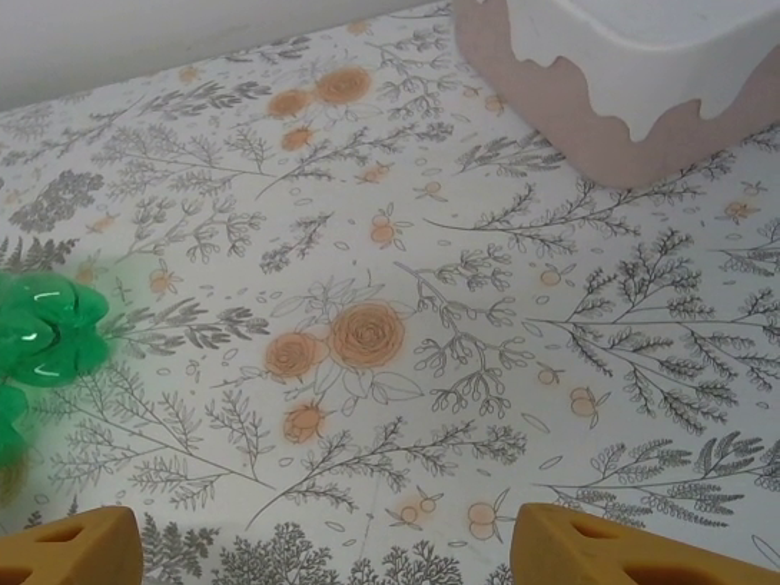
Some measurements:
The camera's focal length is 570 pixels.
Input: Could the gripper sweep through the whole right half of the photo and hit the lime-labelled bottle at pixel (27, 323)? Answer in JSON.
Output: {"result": "no"}
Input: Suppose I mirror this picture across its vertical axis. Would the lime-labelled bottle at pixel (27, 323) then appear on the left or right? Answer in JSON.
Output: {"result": "right"}
